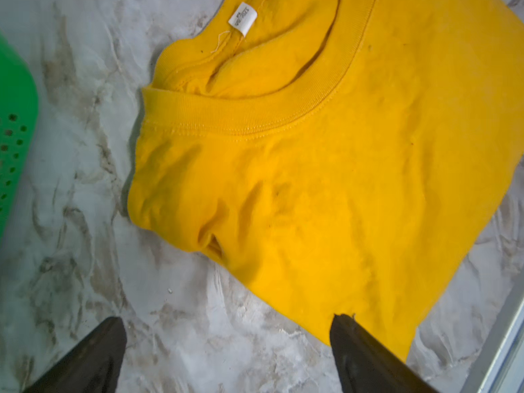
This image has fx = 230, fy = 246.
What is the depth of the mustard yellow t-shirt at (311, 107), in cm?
17.1
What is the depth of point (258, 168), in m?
0.14
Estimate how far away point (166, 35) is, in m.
0.14
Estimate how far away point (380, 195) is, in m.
0.17
